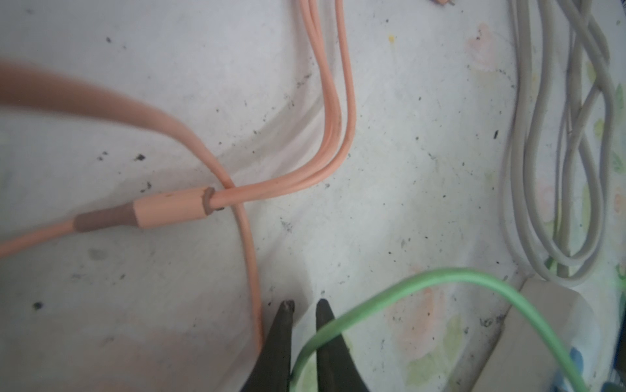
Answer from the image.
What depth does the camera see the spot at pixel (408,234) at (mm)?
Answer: ~127 mm
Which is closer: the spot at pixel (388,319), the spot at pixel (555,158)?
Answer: The spot at pixel (388,319)
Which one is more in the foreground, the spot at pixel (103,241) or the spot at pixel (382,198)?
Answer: The spot at pixel (103,241)
